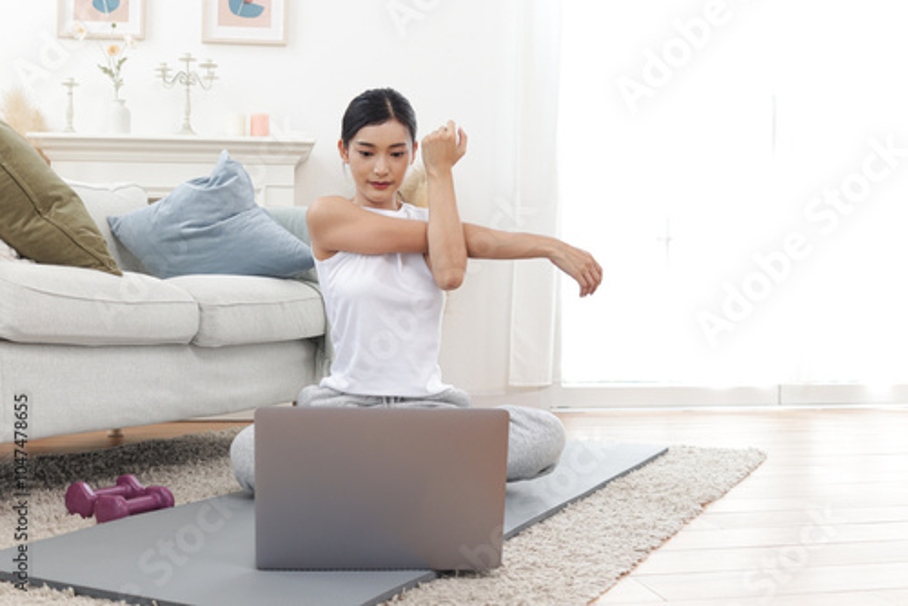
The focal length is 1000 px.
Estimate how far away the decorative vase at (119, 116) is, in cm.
375.2
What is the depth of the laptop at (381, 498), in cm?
140.5
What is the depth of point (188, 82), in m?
3.898
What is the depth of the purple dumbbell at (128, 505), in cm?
184.3
